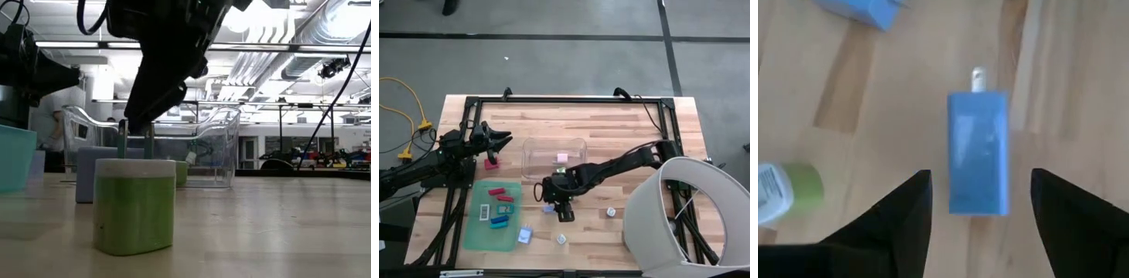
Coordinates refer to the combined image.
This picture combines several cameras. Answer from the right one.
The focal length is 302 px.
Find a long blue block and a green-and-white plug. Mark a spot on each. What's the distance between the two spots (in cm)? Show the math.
Long blue block: at (979, 151), depth ≈ 13.3 cm
Green-and-white plug: at (773, 192), depth ≈ 15.8 cm
Gap across the image ≈ 11.0 cm
Depth gap = 15.8 - 13.3 = 2.5 cm
Distance = √(gap across the image² + depth gap²) = √(11.0² + 2.5²) = 11.3 cm
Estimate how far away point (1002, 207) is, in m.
0.131
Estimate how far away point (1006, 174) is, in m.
0.133
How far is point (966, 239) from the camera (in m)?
0.173
